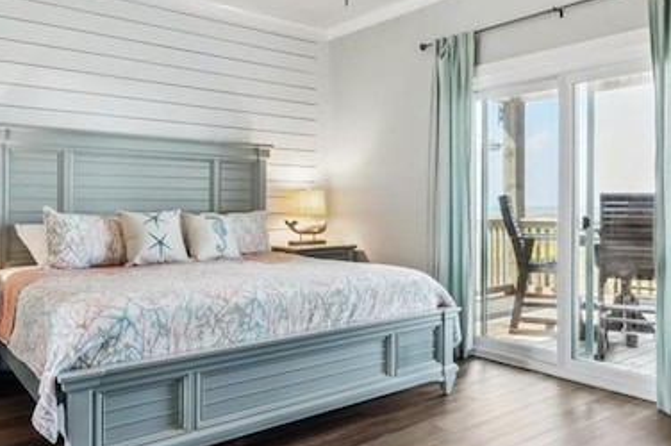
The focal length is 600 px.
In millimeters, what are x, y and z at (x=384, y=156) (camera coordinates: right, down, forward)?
(432, -581, 5109)

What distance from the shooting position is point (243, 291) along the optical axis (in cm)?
282

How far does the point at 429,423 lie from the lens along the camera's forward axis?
311 centimetres

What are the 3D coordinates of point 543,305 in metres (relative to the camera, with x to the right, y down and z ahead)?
(1.42, 0.56, 4.03)

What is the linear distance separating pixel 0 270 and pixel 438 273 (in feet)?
9.61

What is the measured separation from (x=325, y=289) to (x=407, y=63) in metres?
2.52

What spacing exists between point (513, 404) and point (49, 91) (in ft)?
12.0

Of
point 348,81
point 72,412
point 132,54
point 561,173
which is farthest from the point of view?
point 348,81

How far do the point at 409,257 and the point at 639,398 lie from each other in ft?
6.62

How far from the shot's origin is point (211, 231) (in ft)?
13.8

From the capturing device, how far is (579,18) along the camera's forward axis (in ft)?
11.8

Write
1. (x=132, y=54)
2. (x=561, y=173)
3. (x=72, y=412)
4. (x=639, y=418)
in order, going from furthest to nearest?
(x=132, y=54), (x=561, y=173), (x=639, y=418), (x=72, y=412)

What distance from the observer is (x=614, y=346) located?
3.64m

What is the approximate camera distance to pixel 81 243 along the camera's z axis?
379cm

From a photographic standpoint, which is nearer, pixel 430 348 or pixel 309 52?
pixel 430 348

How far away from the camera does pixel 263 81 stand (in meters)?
5.29

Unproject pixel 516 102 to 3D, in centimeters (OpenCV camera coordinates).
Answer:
(129, -85, 412)

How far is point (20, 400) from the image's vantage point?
3.62 metres

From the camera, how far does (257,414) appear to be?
2.84 metres

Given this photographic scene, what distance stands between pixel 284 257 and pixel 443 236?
1185mm

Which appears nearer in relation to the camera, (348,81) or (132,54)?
(132,54)

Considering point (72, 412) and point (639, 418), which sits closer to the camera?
point (72, 412)

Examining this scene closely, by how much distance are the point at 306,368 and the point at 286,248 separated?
6.69ft
